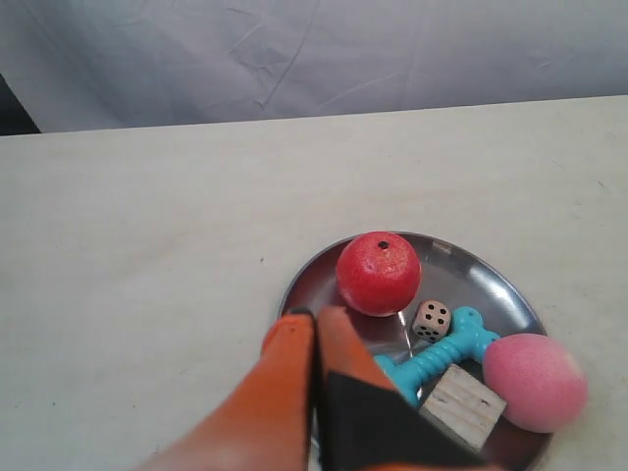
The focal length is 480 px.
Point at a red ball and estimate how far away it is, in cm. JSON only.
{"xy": [380, 273], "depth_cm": 44.3}
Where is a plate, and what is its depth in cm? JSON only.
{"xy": [490, 275], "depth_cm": 51.6}
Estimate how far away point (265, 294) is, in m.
0.500
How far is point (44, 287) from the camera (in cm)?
48.3
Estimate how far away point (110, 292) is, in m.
0.485
